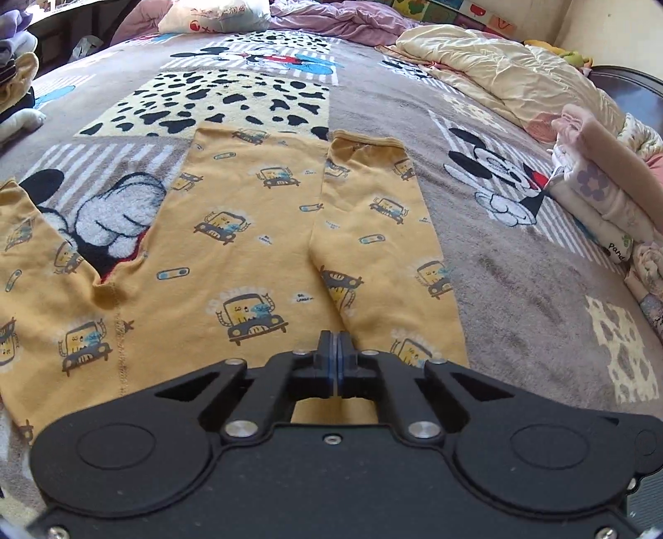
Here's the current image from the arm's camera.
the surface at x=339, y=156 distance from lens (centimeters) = 28.0
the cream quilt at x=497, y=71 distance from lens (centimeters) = 64.0
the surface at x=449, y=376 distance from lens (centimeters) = 7.9
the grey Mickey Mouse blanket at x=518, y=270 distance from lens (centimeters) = 25.0
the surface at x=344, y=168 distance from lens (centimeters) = 26.9
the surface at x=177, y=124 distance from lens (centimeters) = 27.6
